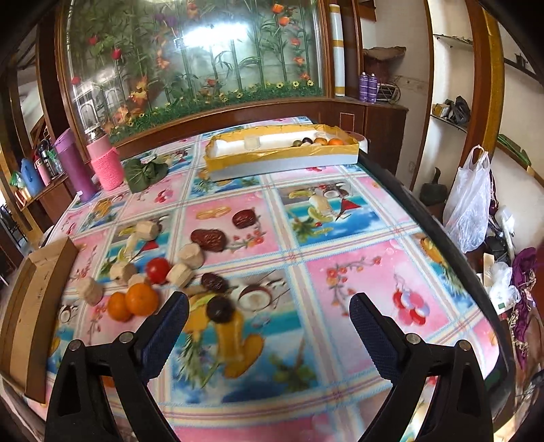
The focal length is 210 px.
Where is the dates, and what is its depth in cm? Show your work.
Position in the image: (208, 239)
Edges: (209, 229), (209, 251)
Size in the image = 251 - 229 = 22 px
True size ≈ 2.6 cm
Depth = focal length * true size / size in the image = 210 * 2.6 / 22 = 24.8 cm
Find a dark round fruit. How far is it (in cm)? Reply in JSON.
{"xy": [220, 309], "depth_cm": 17.2}
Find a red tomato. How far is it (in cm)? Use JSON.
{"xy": [157, 270], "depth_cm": 20.0}
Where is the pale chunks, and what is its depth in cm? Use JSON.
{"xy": [190, 255], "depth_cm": 21.6}
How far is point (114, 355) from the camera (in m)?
0.049
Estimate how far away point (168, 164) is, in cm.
47.8
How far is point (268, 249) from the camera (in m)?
0.239
